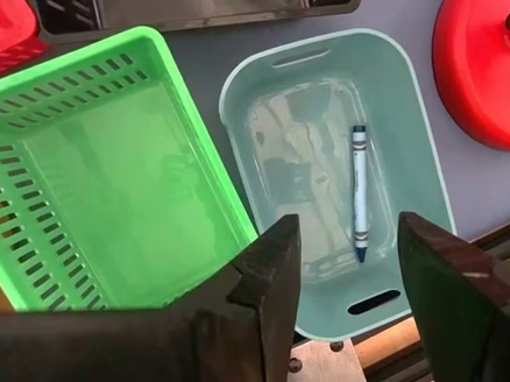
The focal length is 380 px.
Q1. Please estimate how far the blue crayon at <358, 131> lies ahead of the gripper tips along its pointing axis. Report lengths in inches. Format: JSON
A1. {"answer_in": 5.8}

Q2. Please find the distance between the green tray at <89, 195> and the gripper's fingertips. Report lengths in inches. Format: JSON
A2. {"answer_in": 7.2}

Q3. does the gripper's pointing line pass within 0.3 inches of the blue crayon at <358, 131>
Format: JSON
A3. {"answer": false}

